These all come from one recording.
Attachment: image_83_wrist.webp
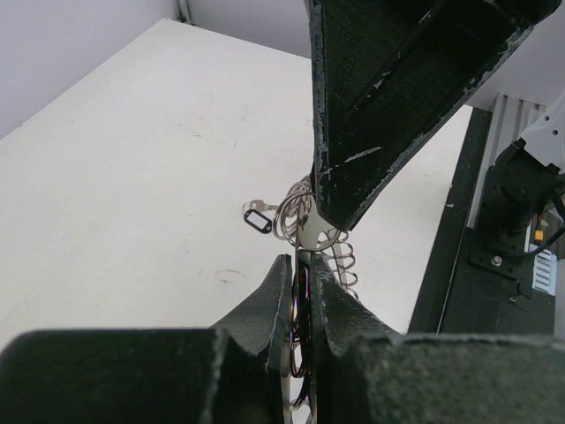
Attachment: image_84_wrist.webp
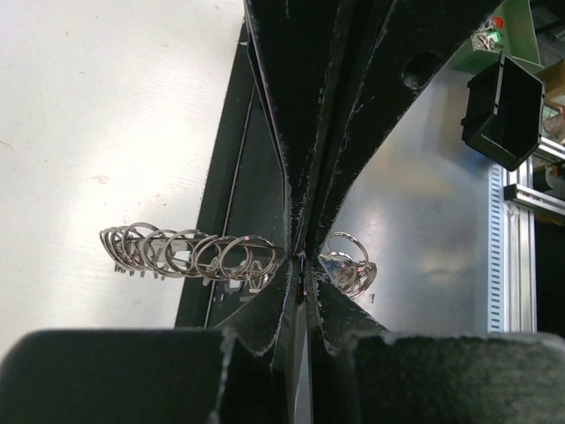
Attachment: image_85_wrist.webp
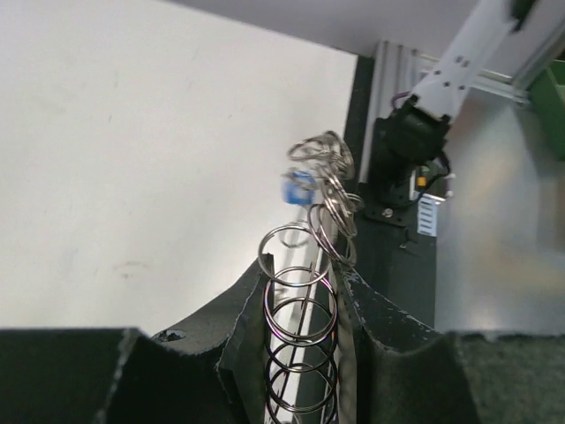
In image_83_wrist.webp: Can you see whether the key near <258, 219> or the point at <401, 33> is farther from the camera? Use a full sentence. Of the two, the key near <258, 219> and the point at <401, 33>, the farther is the key near <258, 219>.
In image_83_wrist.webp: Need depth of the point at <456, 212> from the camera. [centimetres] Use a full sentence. The camera sees the point at <456, 212> at a depth of 56 cm.
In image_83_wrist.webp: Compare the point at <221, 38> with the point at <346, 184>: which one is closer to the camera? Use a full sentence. Of the point at <221, 38> and the point at <346, 184>, the lower depth value goes to the point at <346, 184>.
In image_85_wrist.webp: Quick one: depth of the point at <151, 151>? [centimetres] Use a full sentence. The camera is separated from the point at <151, 151> by 56 cm.
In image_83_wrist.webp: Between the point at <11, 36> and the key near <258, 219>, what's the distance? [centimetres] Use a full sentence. The actual distance between the point at <11, 36> and the key near <258, 219> is close to 48 cm.
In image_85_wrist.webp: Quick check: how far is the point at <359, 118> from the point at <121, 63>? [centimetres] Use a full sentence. The real-world distance between the point at <359, 118> and the point at <121, 63> is approximately 39 cm.
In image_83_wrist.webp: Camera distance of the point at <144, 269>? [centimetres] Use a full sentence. From the lens, the point at <144, 269> is about 51 cm away.
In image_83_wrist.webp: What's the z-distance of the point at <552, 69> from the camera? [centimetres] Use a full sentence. The scene depth at the point at <552, 69> is 65 cm.
